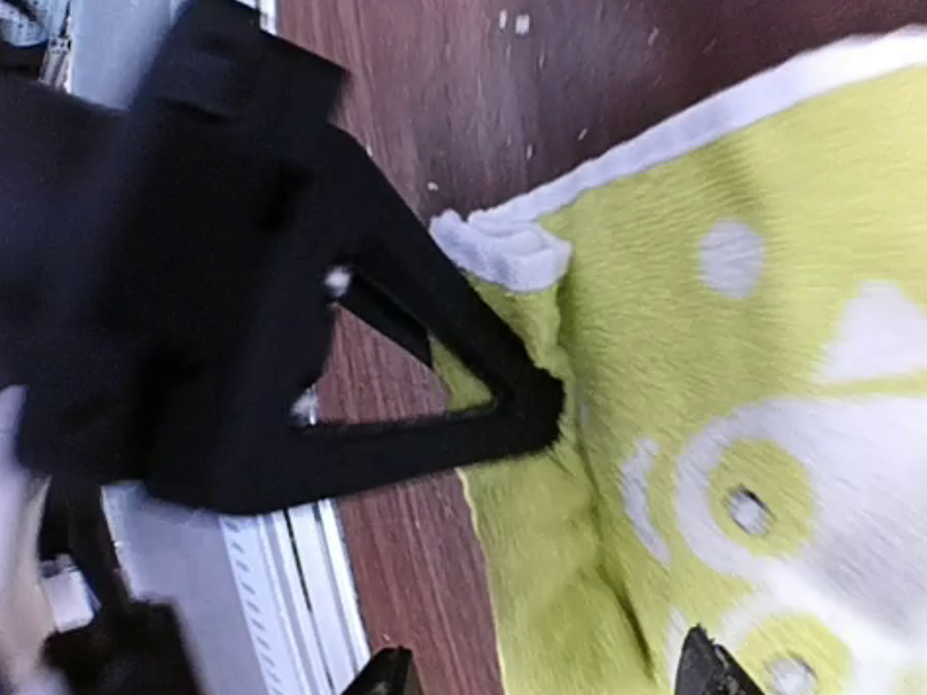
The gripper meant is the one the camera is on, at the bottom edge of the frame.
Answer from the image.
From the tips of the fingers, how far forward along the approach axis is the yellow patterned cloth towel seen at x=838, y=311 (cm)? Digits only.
3
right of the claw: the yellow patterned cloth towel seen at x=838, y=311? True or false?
true
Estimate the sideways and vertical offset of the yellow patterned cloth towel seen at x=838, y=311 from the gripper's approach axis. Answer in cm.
5 right / 5 up
